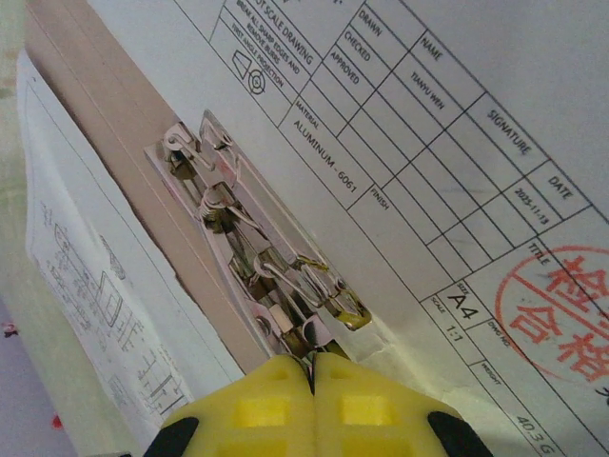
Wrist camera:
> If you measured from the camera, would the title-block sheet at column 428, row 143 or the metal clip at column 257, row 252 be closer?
The title-block sheet
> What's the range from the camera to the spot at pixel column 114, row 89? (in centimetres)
11.3 cm
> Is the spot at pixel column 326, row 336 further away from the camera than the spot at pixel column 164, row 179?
No
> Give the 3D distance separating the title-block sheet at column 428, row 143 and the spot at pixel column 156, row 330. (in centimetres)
13.9 cm
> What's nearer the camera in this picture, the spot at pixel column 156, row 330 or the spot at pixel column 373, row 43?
The spot at pixel column 373, row 43
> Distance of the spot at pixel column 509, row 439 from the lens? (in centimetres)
6.9 cm
